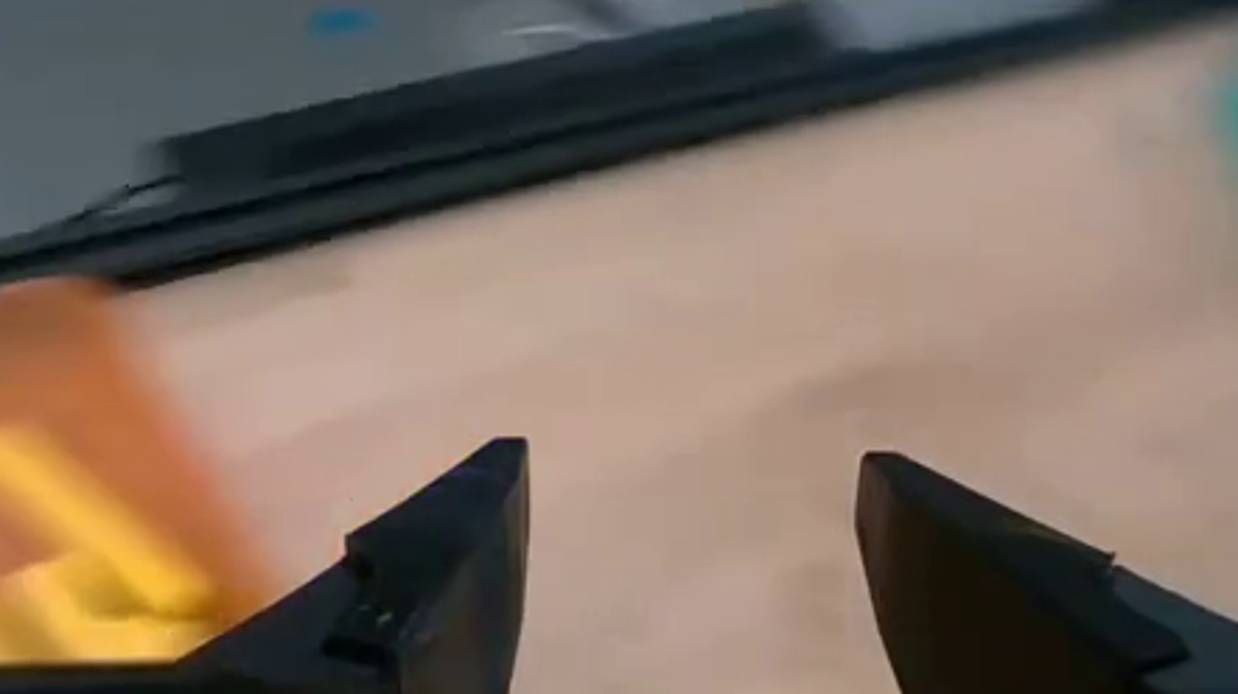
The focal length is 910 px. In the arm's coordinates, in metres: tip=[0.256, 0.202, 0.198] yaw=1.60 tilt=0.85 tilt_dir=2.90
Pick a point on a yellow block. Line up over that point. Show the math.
Yellow block: at (35, 482)
Spot straight below the gripper: (475, 679)
Offset right in the picture ≈ -0.139 m
Offset up in the picture ≈ 0.052 m
Picture right, in the arm's axes = (cos(yaw), sin(yaw)) = (cos(1.60), sin(1.60)) = (-0.029, 1.000)
Picture up, in the arm's axes = (-sin(yaw), cos(yaw)) = (-1.000, -0.029)
Move = offset right × picture right + offset up × picture up = -0.139 × (-0.029, 1.000) + 0.052 × (-1.000, -0.029) = (-0.048, -0.141) m
Target = tip + move = (0.256, 0.202) + (-0.048, -0.141) = (0.208, 0.061) m
Distance to move = √((-0.048)² + (-0.141)²) = 0.149 m
Lined up already (within 0.02 m)? 0.149 ≥ 0.02, so no
